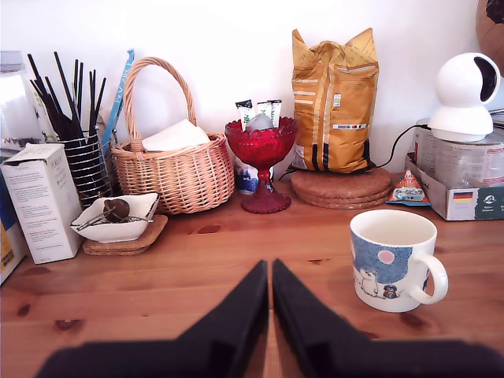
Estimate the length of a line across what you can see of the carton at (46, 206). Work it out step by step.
Real size ≈ 16.8 cm
Opposite edges: (29, 144), (62, 259)
Size in pixels = √((62 − 29)² + (259 − 144)²) = 120 px
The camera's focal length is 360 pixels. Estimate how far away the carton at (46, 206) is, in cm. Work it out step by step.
Distance = focal length × real size / size in pixels = 360 × 16.8 / 120 = 50.4 cm
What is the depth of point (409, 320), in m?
0.35
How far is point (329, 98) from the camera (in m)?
0.62
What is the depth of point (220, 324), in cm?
8.6
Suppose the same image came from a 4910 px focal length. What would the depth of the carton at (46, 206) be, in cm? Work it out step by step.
Distance = focal length × real size / size in pixels = 4910 × 16.8 / 120 = 687.4 cm
